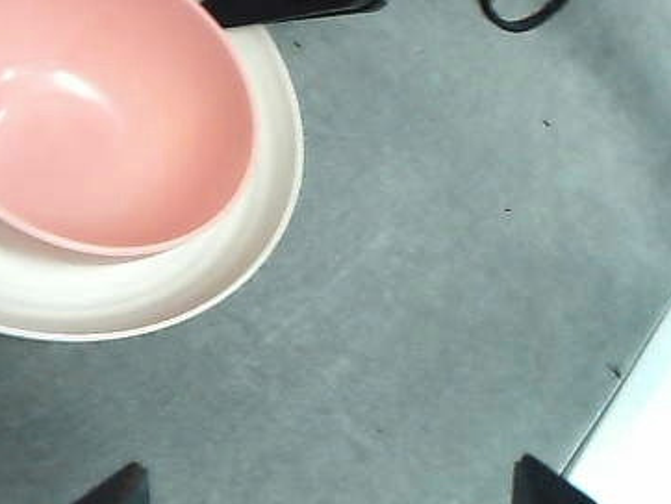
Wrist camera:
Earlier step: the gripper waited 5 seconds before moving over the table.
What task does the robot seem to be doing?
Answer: Handling or stacking dishes
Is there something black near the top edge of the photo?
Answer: Yes, there is
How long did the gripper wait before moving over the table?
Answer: 5 seconds
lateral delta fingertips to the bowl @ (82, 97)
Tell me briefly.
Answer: Measured left/right from the fingertips, the bowl @ (82, 97) sits 114 mm to the left.
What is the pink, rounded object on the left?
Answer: It is a pink bowl.
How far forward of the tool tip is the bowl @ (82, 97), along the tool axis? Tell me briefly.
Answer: For the fingertips to be even with the bowl @ (82, 97), the arm must advance 277 mm.
